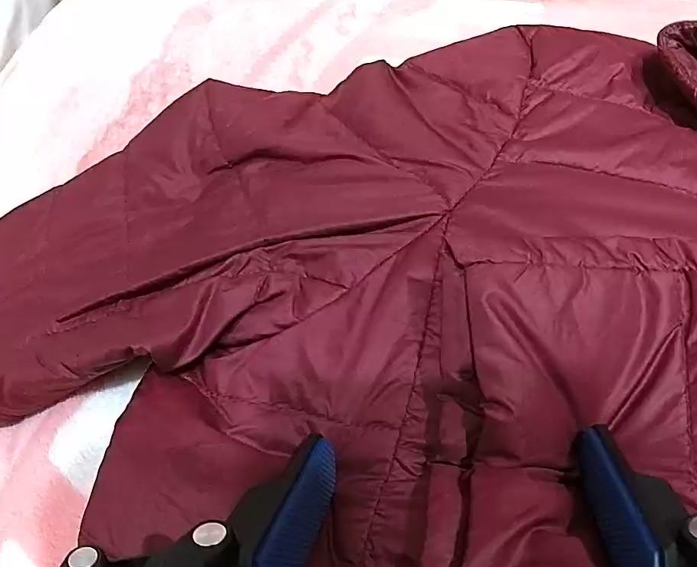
Between the maroon quilted puffer jacket at (606, 293) and the pink blanket at (93, 70), the object deeper in the scene is the pink blanket.
Comparing the surface at (146, 97) and the surface at (200, 143), the more distant object is the surface at (146, 97).
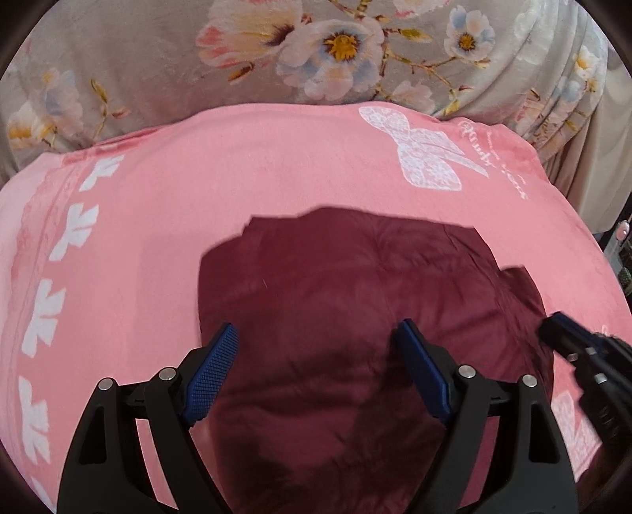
Between the surface at (187, 400) and the pink blanket at (277, 166), the object deeper in the scene is the pink blanket at (277, 166).
Comparing the surface at (252, 194) and the surface at (125, 275), the more distant object is the surface at (252, 194).
